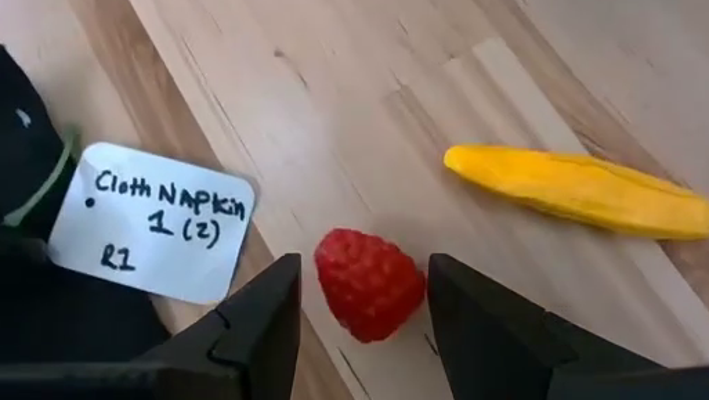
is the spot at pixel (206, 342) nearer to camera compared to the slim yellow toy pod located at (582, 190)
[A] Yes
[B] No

[A]

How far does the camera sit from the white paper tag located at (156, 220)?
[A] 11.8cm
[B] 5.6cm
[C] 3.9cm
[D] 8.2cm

[A]

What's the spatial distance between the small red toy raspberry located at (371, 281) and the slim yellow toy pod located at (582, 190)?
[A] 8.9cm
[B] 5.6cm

[B]

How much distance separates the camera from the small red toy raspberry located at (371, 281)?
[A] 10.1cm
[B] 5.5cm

[A]

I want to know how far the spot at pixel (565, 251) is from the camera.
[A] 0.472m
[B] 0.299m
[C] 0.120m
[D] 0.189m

[C]

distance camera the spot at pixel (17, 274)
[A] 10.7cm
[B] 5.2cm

[A]

